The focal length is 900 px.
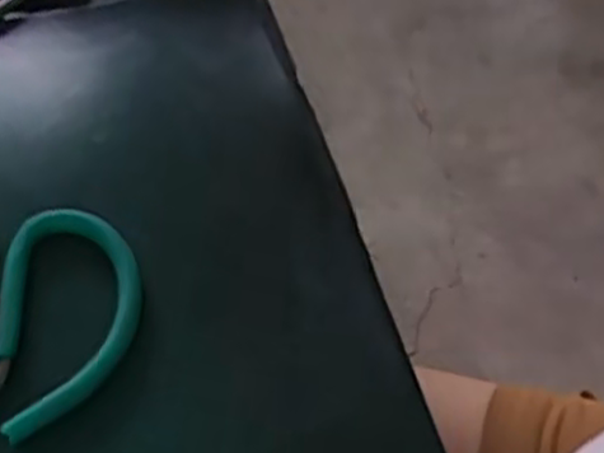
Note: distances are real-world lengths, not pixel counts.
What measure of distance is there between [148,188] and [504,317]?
1.092 metres

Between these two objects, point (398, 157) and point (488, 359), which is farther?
point (398, 157)

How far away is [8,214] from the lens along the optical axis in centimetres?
36.1

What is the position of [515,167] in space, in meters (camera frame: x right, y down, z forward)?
(0.392, -0.105, 1.661)

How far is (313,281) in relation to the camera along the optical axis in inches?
13.55

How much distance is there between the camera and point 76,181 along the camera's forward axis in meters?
0.375

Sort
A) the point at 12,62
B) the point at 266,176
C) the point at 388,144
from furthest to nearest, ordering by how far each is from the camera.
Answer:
the point at 388,144, the point at 12,62, the point at 266,176

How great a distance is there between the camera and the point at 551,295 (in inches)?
55.81

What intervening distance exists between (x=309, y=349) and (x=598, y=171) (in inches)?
56.26

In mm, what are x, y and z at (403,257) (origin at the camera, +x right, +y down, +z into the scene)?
(162, 51, 1422)

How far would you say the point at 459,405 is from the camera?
0.563 metres

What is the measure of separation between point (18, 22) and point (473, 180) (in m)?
1.277

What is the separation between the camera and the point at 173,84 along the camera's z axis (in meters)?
0.417

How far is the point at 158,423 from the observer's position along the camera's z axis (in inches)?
11.90

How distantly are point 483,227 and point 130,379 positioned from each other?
4.203 feet

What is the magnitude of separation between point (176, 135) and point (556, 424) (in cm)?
29.1

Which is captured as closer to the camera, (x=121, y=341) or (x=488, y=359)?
(x=121, y=341)

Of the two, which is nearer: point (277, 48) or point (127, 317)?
point (127, 317)

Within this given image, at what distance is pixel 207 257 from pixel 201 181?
44mm

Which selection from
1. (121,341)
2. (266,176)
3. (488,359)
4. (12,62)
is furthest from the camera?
(488,359)

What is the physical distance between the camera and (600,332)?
4.518ft

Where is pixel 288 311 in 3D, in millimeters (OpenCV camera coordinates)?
(-5, 32, 333)

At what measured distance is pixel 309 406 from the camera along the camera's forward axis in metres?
0.305
